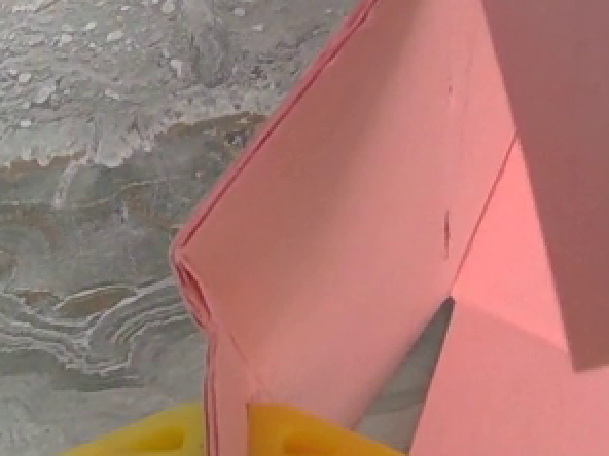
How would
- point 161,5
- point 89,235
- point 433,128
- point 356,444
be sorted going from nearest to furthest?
point 356,444
point 433,128
point 89,235
point 161,5

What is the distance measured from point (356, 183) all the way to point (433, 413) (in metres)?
0.066

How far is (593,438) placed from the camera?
0.154 m

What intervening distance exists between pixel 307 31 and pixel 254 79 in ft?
0.060

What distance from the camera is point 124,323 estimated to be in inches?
6.56

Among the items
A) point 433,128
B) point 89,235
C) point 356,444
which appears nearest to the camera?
point 356,444

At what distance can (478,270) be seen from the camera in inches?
6.35

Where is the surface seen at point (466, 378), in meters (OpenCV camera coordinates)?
(0.030, 0.028, 0.158)

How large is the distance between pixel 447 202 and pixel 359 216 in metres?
0.032

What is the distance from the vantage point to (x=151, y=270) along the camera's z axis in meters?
0.171

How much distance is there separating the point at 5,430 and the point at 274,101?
3.59 inches

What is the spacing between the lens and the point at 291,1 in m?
0.197

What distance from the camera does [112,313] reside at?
168 mm

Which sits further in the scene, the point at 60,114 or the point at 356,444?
the point at 60,114

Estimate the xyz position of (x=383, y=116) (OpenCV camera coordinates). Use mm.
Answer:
(10, -15, 105)

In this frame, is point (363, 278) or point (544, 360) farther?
point (544, 360)

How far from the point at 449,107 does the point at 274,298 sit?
0.041 m

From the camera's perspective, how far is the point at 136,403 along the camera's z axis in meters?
0.160

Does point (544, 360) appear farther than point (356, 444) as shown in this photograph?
Yes

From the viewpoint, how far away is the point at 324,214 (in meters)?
0.103

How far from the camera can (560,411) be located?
155 millimetres

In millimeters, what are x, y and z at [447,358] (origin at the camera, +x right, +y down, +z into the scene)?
(27, 24, 160)

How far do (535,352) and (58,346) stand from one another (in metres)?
0.094
